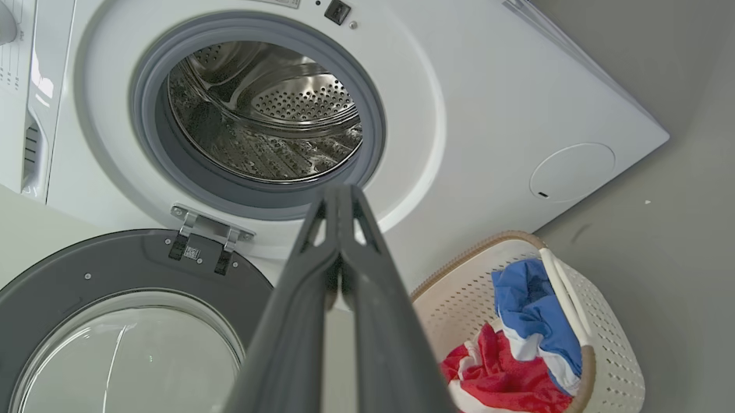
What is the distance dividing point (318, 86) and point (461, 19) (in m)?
0.525

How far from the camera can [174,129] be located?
0.564m

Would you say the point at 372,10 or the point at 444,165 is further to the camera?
the point at 444,165

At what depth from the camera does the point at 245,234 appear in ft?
2.173

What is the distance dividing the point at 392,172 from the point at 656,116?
1.314ft

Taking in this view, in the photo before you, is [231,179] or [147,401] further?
[231,179]

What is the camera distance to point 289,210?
632mm

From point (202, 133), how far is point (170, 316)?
32.0 centimetres

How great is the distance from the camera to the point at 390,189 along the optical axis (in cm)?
59.2

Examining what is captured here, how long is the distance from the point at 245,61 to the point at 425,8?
554mm

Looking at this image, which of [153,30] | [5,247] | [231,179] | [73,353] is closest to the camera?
[153,30]

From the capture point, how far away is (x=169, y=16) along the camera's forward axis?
38.4 centimetres

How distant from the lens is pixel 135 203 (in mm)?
578

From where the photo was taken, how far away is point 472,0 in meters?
0.379

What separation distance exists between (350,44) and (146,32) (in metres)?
0.229

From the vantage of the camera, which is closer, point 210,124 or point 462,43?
point 462,43

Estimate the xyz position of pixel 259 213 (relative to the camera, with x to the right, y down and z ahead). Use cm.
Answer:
(-18.1, 1.1, 63.1)

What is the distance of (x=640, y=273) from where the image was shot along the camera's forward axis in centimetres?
53.9

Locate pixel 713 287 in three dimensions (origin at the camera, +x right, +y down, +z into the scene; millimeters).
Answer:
(392, 91, 468)

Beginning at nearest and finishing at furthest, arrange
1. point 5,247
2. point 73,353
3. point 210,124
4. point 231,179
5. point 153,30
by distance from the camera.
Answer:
point 153,30 < point 73,353 < point 231,179 < point 210,124 < point 5,247

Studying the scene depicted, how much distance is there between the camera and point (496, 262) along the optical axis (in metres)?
0.596

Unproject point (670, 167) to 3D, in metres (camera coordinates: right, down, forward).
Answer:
(0.411, -0.054, 0.550)

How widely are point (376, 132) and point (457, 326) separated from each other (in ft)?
1.280
